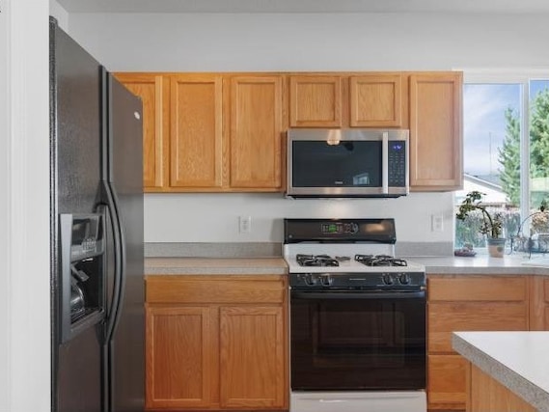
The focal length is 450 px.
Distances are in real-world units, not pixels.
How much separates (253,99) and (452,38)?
60.1 inches

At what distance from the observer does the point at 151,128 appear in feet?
9.34

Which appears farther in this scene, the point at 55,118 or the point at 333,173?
the point at 333,173

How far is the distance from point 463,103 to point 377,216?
98cm

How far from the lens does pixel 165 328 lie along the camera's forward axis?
2562mm

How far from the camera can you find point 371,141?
9.25 feet

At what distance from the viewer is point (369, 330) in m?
2.52

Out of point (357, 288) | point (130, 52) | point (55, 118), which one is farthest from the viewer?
point (130, 52)

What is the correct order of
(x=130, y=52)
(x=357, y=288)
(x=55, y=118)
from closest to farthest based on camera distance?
1. (x=55, y=118)
2. (x=357, y=288)
3. (x=130, y=52)

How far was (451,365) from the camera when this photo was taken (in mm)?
2560

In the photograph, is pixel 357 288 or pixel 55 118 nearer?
pixel 55 118

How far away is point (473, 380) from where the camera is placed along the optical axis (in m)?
1.11

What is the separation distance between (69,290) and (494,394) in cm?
103

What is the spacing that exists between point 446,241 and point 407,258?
336 mm

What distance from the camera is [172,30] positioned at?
3.16 metres

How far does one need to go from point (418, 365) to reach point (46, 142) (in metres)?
2.33

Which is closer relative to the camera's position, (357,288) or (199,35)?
(357,288)

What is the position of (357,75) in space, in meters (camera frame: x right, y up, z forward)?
(0.53, 0.83, 2.89)

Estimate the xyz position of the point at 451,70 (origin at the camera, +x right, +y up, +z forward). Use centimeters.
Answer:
(121, 93, 312)

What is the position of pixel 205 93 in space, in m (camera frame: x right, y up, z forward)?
(-0.44, 0.72, 2.88)

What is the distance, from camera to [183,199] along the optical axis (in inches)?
125

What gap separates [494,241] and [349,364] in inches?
54.2

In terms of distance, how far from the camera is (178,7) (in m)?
3.06
